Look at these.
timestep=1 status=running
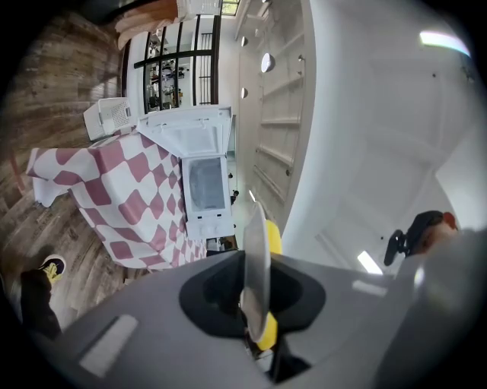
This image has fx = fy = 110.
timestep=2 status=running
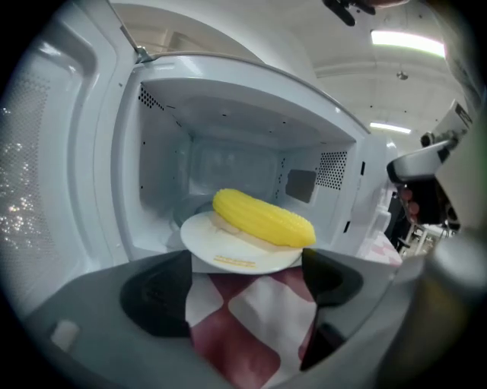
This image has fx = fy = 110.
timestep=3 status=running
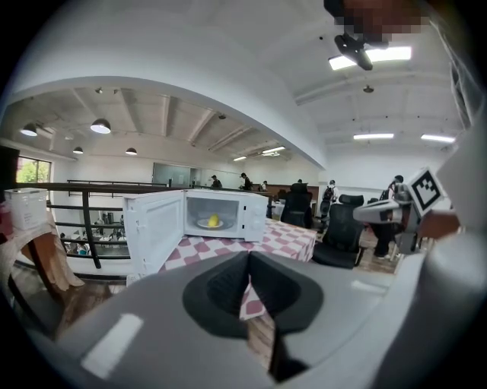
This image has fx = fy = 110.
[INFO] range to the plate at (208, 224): 59 cm
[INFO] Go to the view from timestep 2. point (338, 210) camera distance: 15 cm
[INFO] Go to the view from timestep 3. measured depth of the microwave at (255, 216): 58 cm
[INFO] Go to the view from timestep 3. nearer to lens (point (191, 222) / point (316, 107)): point (191, 222)
